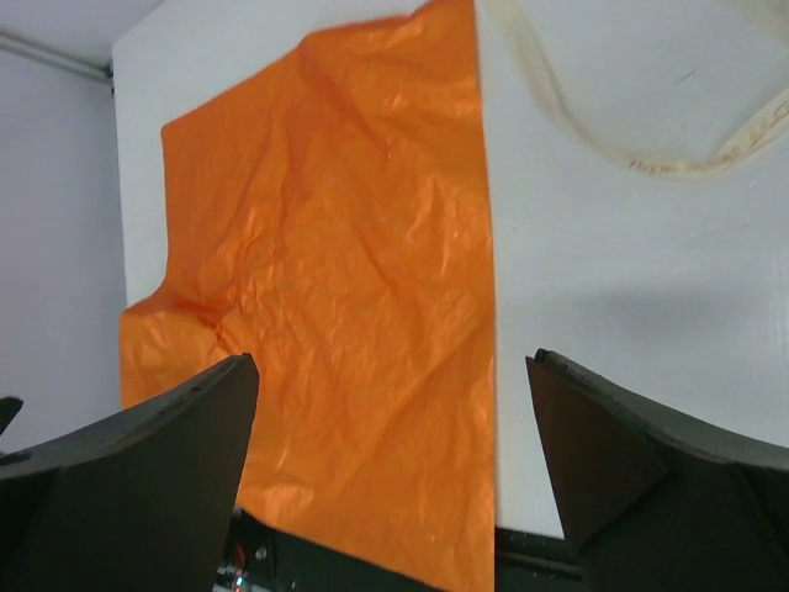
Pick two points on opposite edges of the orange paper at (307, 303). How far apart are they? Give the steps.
Physical span ≈ 53.7 cm
Opposite edges: (307, 37), (307, 538)
Span in pixels = 538 - 37 = 501 px
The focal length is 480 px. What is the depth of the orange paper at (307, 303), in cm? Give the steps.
Distance = focal length × physical span / span in pixels = 480 × 53.7 / 501 = 51.4 cm
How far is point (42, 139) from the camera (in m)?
0.798
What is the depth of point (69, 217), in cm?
82.2
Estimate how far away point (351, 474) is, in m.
0.514
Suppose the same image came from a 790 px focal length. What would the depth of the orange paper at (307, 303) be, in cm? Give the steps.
Distance = focal length × physical span / span in pixels = 790 × 53.7 / 501 = 84.7 cm
